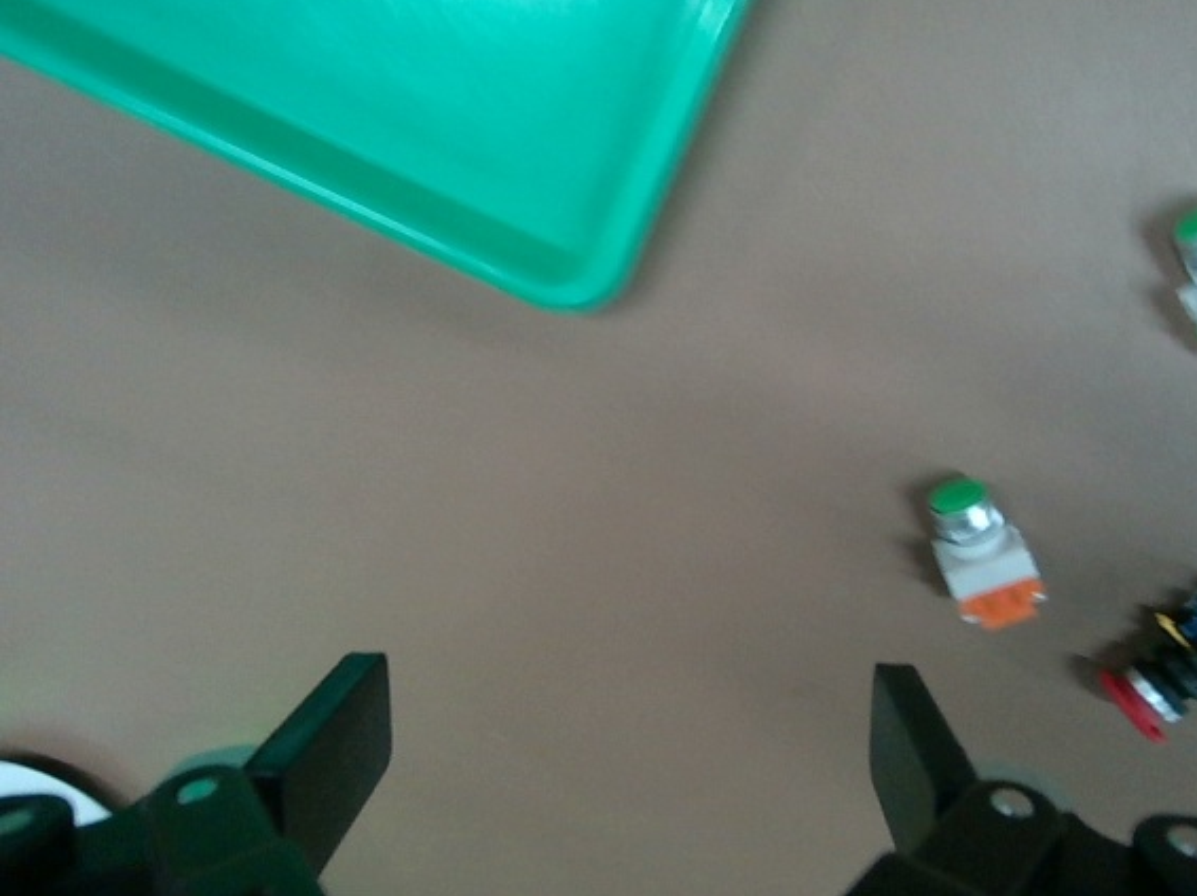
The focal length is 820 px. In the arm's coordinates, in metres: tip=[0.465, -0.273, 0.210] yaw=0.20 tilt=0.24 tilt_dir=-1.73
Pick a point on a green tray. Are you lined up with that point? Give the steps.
Green tray: at (472, 64)
Where the gripper would land: (701, 391)
Error right in the image ≈ -0.090 m
Error up in the image ≈ 0.139 m
Image right, in the arm's axes = (cos(yaw), sin(yaw)) = (cos(0.20), sin(0.20)) = (0.980, 0.199)
Image up, in the arm's axes = (-sin(yaw), cos(yaw)) = (-0.199, 0.980)
Move = error right · image right + error up · image up = -0.090 · (0.980, 0.199) + 0.139 · (-0.199, 0.980) = (-0.116, 0.118) m
Goal = tip + move = (0.465, -0.273) + (-0.116, 0.118) = (0.349, -0.155) m
Distance to move = √((-0.116)² + 0.118²) = 0.165 m
Lined up (within 0.02 m)? 0.165 ≥ 0.02, so no
